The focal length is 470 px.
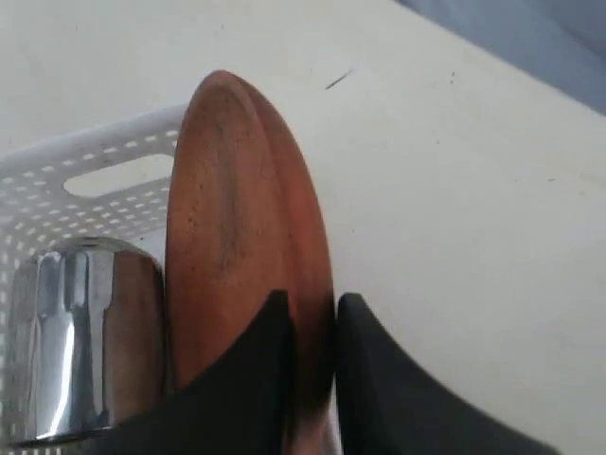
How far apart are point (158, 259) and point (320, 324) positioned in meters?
0.185

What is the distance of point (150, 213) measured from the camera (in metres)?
0.267

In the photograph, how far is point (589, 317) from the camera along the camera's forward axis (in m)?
0.226

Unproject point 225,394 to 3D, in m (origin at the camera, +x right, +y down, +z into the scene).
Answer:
(-0.011, 0.028, 0.070)

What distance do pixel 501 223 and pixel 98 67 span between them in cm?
28.4

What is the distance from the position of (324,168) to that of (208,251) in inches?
4.59

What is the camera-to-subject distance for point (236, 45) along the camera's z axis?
32.3cm

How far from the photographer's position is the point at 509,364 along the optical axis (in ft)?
0.733

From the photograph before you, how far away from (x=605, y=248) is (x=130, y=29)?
1.096ft

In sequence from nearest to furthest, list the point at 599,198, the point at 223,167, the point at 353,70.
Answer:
the point at 223,167
the point at 599,198
the point at 353,70

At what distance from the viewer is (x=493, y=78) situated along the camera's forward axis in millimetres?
283

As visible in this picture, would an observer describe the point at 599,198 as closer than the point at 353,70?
Yes

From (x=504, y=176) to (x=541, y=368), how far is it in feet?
0.327

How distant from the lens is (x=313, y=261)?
4.18 inches

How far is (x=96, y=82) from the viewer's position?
32.8 cm

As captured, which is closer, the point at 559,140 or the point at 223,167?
the point at 223,167

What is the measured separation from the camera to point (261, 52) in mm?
317

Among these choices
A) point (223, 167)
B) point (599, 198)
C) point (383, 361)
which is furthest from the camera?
point (599, 198)

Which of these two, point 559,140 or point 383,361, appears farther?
point 559,140

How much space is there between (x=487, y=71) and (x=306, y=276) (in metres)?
0.235

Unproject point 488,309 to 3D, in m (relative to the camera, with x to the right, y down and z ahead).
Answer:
(0.093, 0.050, 0.234)

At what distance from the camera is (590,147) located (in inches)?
10.14

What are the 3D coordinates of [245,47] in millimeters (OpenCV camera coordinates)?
(-39, -110, 321)
